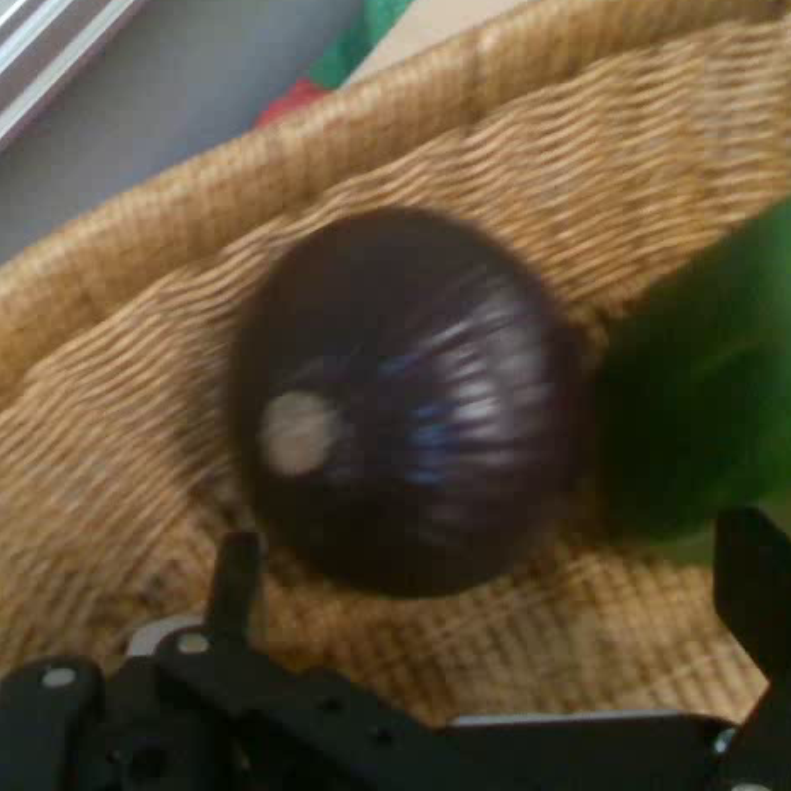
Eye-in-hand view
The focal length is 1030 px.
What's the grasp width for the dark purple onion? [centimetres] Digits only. 7.1
